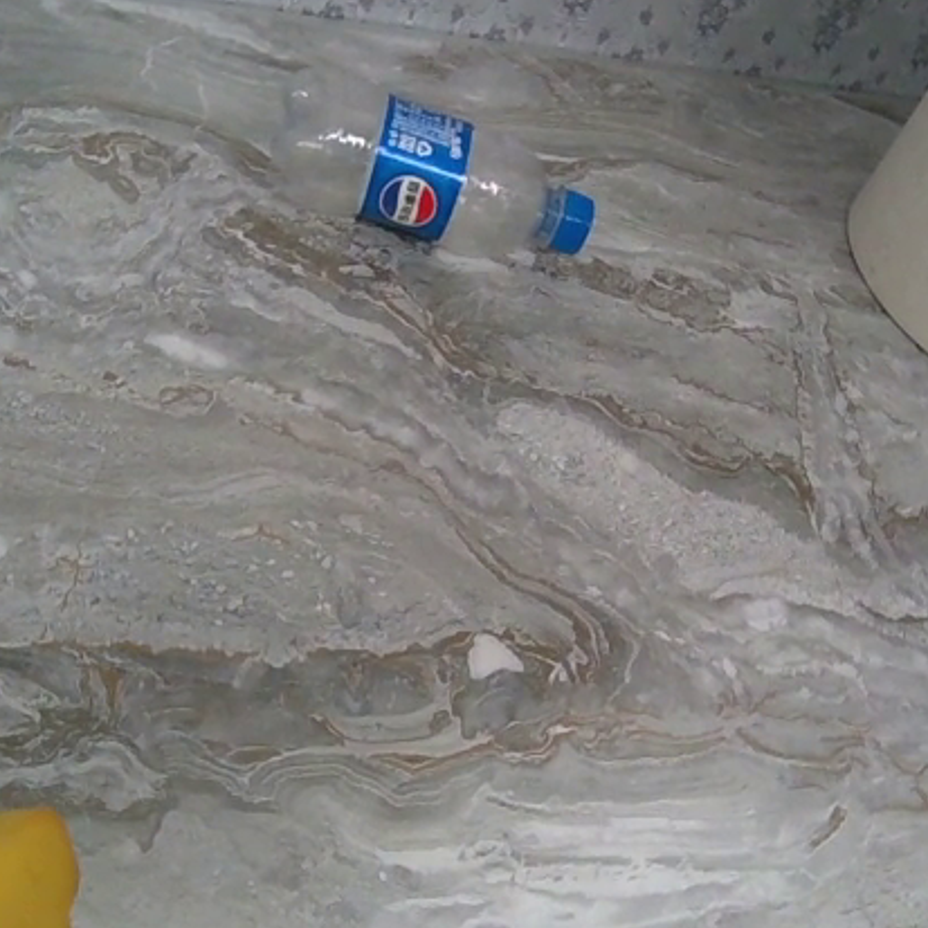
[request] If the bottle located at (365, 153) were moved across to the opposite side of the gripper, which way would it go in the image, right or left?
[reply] right
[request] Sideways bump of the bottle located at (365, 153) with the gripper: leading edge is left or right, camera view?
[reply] left
